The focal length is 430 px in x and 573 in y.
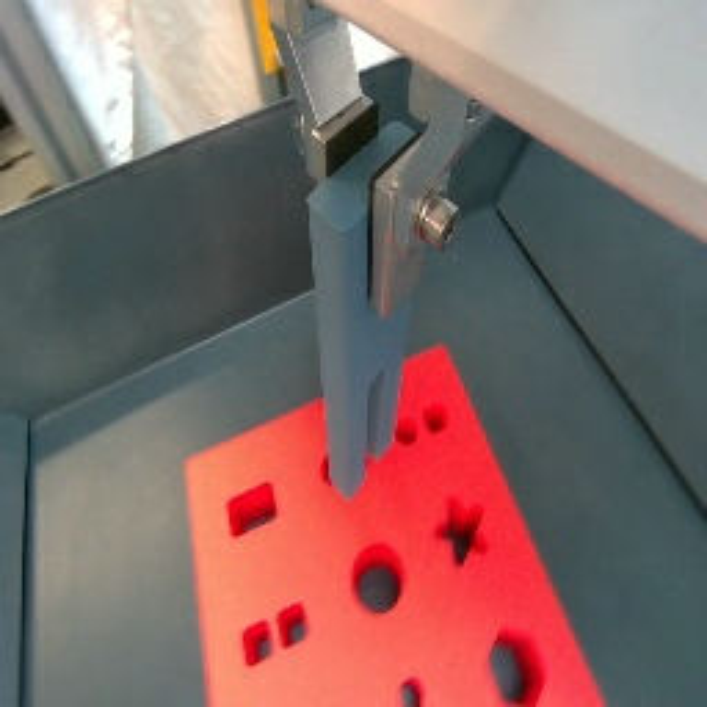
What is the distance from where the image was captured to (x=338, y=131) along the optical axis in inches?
4.78

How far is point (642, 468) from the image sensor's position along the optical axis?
365 millimetres

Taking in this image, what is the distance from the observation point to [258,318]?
46.2 centimetres

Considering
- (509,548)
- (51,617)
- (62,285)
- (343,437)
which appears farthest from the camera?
(62,285)

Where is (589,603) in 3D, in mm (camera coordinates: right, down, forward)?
(185, 143, 324)

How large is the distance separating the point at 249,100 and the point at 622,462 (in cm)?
45.3

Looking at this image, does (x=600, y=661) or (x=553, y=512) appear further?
(x=553, y=512)

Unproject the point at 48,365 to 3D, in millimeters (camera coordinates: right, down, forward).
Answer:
(-282, 9, 405)

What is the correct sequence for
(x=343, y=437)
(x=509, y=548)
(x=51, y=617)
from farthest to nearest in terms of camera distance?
(x=51, y=617) → (x=509, y=548) → (x=343, y=437)

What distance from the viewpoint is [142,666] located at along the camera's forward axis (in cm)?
32.6

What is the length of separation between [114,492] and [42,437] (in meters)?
0.097

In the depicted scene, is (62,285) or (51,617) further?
(62,285)

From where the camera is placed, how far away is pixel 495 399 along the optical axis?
0.403 metres

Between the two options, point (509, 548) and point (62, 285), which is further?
point (62, 285)

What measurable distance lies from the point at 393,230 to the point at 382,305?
0.97 inches

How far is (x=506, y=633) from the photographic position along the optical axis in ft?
0.933

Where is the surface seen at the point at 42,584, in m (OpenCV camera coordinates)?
(-0.254, 0.146, 0.358)

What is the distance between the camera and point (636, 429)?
380 millimetres

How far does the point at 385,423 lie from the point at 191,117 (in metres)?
0.430

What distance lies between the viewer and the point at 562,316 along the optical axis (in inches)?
17.20

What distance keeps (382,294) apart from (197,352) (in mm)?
351

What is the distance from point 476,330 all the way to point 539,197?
0.132 metres

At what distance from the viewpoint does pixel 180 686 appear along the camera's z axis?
31.9 centimetres
